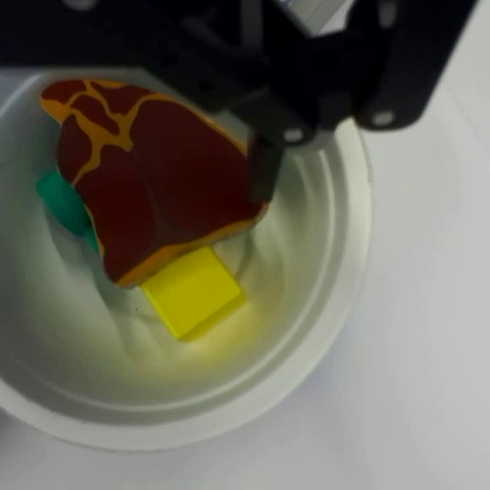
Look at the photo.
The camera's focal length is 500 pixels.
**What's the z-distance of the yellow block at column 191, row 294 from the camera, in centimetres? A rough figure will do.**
19

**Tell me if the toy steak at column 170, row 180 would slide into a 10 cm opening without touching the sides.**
yep

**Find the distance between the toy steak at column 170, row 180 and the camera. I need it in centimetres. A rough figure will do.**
18

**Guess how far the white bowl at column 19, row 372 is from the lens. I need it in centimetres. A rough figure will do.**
17

